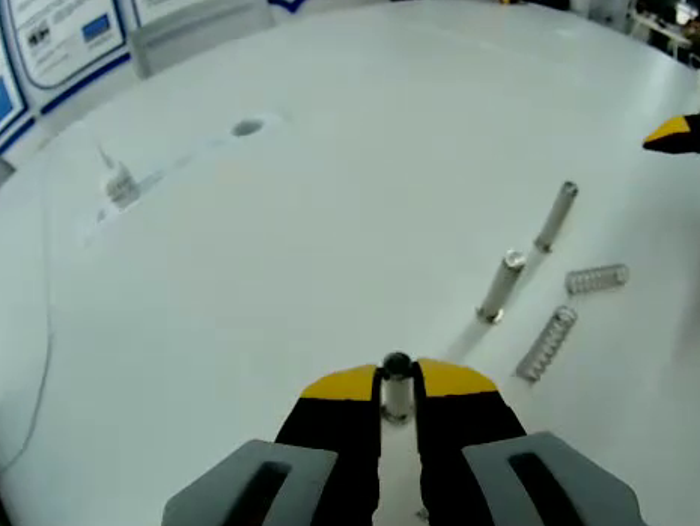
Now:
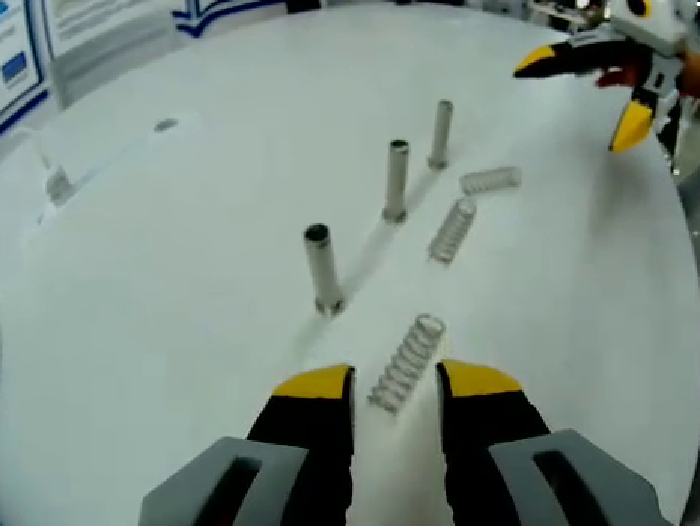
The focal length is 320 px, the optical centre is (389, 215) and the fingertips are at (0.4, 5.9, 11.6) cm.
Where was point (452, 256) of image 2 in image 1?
[542, 374]
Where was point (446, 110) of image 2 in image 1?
[568, 195]
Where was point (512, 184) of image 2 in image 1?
[617, 283]
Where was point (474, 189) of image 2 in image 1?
[579, 288]
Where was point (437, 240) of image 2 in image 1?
[529, 357]
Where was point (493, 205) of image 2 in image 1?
[593, 307]
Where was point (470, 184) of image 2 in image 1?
[575, 282]
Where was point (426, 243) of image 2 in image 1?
[518, 359]
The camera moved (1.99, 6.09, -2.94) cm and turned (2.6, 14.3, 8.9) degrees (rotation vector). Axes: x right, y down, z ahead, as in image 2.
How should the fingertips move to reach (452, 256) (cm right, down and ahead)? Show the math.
In image 1: (542, 374)
Lens distortion: too large to triangulate
Depth by eye ≈ 19.3 cm
Right of the camera ≈ 3.9 cm
Down from the camera ≈ 2.6 cm
Offset = (right, down, depth) - fingertips = (3.9, 2.6, 19.3) - (0.4, 5.9, 11.6) = (3.5, -3.3, 7.7) cm
Is that point where the fingertips would close? no
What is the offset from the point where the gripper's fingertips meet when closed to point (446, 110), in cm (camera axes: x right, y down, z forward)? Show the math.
In image 1: (568, 195)
Lens distortion: significant, but it mostly cancels in the depth
Corrected for the turn = (568, 195) rotated by (-2.6, -14.3, -8.9) degrees = (471, 192)
Shift in y = 192 - 110 = 82 px
Pixels from centre = 192 - 215 = -23 px
Depth = (focal length · move down - pixels from centre · move ahead) / shift = (320 · 6.09 - (-23) · (-2.94)) / 82 = (1948.8 - 67.62) / 82 = 1881.18 / 82 = 22.9 cm
Right of the camera ≈ 4.3 cm
Down from the camera ≈ -7.9 cm
Offset = (right, down, depth) - fingertips = (4.3, -7.9, 22.9) - (0.4, 5.9, 11.6) = (3.9, -13.8, 11.3) cm
Is that point where the fingertips would close? no
